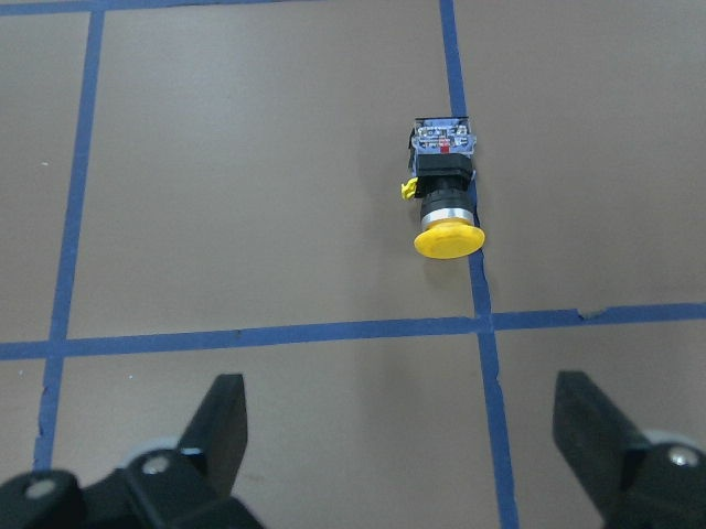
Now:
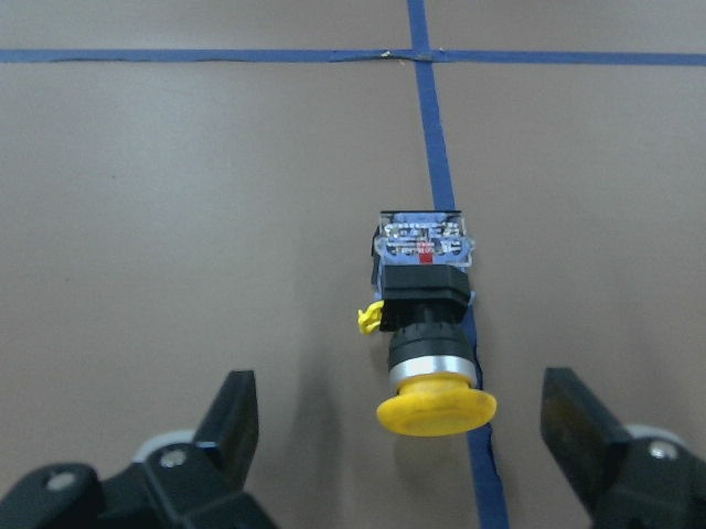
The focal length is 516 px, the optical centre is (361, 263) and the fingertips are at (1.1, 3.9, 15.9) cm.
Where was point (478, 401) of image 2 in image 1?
[473, 232]
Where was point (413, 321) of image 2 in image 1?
[435, 189]
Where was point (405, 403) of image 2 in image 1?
[430, 235]
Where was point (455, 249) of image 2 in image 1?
[463, 143]
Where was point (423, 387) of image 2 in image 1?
[441, 225]
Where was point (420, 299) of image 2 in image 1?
[441, 175]
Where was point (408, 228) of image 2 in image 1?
[433, 130]
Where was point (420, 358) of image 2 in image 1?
[439, 210]
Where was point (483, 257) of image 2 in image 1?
[484, 146]
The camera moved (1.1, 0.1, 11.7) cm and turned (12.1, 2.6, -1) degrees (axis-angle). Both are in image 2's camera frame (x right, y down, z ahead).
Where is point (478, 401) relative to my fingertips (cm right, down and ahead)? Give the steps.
In image 1: (473, 232)
Lens distortion: small
Corrected for the turn = (473, 232) rotated by (-12.1, -2.6, 1) degrees = (449, 343)
Disparity in y = 343 - 401 = -58 px
Pixels from centre = 343 - 263 = 80 px
Depth = (focal length · move down - pixels from centre · move ahead) / disparity = (516 · 0.1 - 80 · 11.7) / (-58) = (51.6 - 936) / (-58) = -884.4 / (-58) = 15.2 cm
Right of the camera = (x - centre x) · depth / focal length = (478 - 361) · 15.2 / 516 = 3.4 cm
Down from the camera = (y - centre y) · depth / focal length = (401 - 263) · 15.2 / 516 = 4.1 cm
From the fingertips = (right, down, depth) - fingertips = (3.4, 4.1, 15.2) - (1.1, 3.9, 15.9) = (2.3, 0.2, -0.7) cm
If I closed now, would that point be between the fingertips? maybe
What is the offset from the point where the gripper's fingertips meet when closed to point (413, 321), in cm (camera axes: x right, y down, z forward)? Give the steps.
In image 1: (435, 189)
Lens distortion: small
Corrected for the turn = (435, 189) rotated by (-12.1, -2.6, 1) degrees = (411, 300)
Disparity in y = 300 - 321 = -21 px
Pixels from centre = 300 - 263 = 37 px
Depth = (focal length · move down - pixels from centre · move ahead) / disparity = (516 · 0.1 - 37 · 11.7) / (-21) = (51.6 - 432.9) / (-21) = -381.3 / (-21) = 18.2 cm
Right of the camera = (x - centre x) · depth / focal length = (413 - 361) · 18.2 / 516 = 1.8 cm
Down from the camera = (y - centre y) · depth / focal length = (321 - 263) · 18.2 / 516 = 2.0 cm
From the fingertips = (right, down, depth) - fingertips = (1.8, 2.0, 18.2) - (1.1, 3.9, 15.9) = (0.7, -1.9, 2.3) cm
If I closed now, would that point be between the fingertips? no
